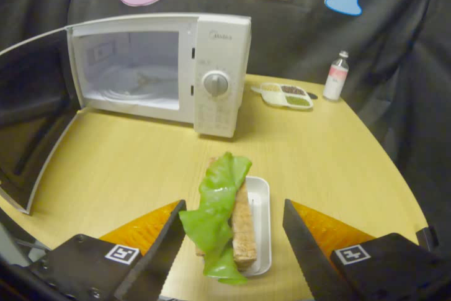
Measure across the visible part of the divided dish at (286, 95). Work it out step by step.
True span ≈ 19.5 cm
Edges: (254, 91), (312, 100)
Span in pixels = √((312 − 254)² + (100 − 91)²) = 59 px
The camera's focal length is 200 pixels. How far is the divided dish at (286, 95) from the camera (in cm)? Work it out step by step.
Distance = focal length × true span / span in pixels = 200 × 19.5 / 59 = 66.1 cm
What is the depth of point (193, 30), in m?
0.301
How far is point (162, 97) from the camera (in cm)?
43.8
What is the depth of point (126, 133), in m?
0.393
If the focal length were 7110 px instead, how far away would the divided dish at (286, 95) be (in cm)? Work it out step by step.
Distance = focal length × true span / span in pixels = 7110 × 19.5 / 59 = 2349.9 cm
